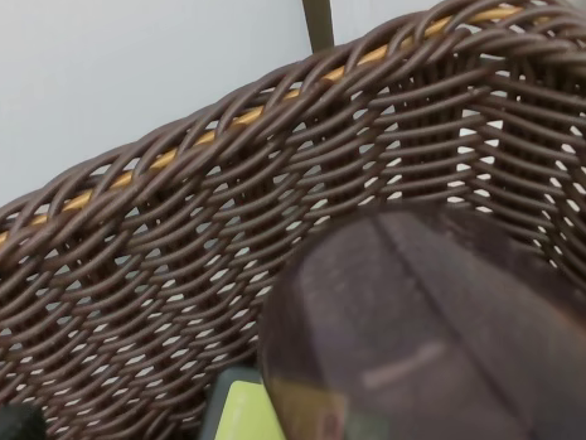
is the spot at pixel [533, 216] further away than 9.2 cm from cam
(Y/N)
Y
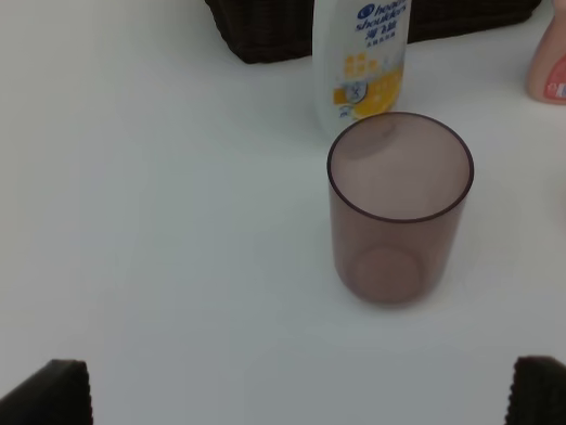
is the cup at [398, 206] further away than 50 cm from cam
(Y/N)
N
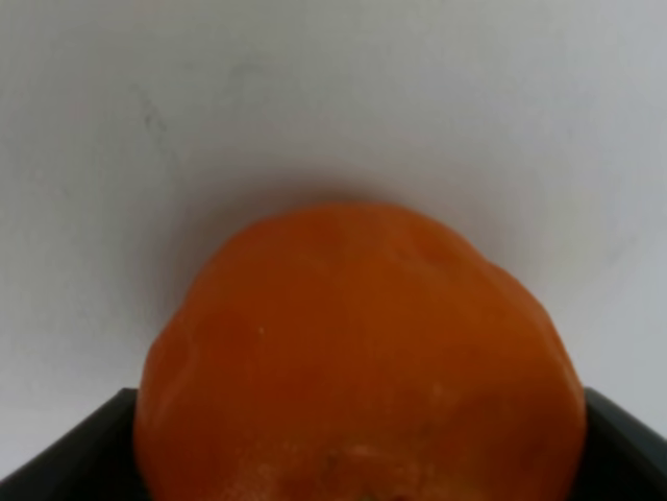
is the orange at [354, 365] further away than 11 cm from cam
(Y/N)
N
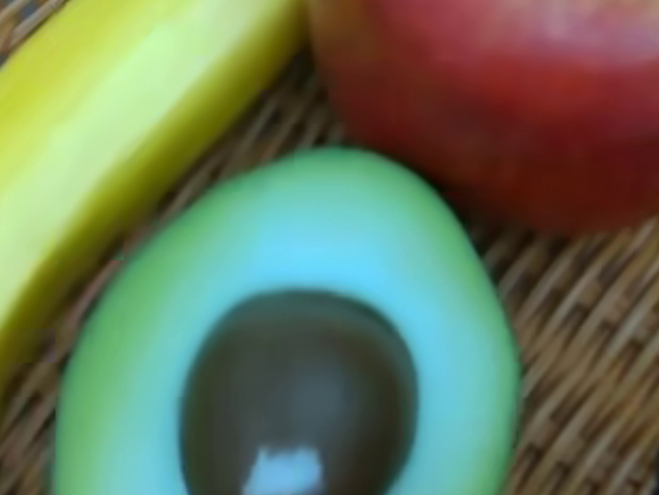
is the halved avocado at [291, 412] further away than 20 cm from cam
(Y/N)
N
